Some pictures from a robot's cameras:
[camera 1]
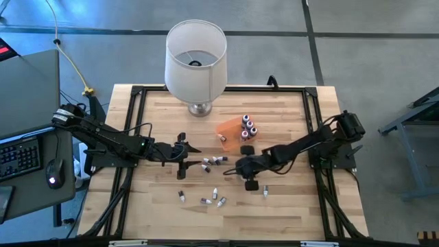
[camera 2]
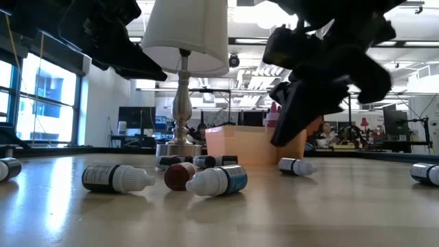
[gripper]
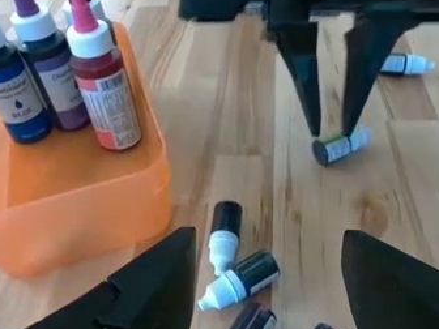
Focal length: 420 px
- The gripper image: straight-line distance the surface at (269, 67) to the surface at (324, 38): 8.1 centimetres
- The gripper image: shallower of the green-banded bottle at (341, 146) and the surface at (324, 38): the green-banded bottle at (341, 146)
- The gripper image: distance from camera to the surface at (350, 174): 30.6 centimetres
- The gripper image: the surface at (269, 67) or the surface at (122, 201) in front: the surface at (122, 201)
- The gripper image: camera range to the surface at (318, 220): 27.9 centimetres
